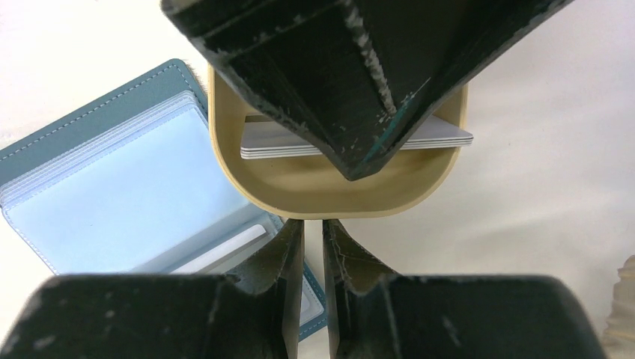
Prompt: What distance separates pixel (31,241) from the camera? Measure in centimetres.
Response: ~15.4 centimetres.

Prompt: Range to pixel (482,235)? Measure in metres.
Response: ~0.193 metres.

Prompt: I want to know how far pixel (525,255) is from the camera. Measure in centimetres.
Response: ~20.0 centimetres.

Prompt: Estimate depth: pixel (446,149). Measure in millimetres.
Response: ~141 millimetres.

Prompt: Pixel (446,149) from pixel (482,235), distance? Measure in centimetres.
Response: ~8.2 centimetres.

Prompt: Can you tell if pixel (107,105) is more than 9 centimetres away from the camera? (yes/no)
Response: Yes.

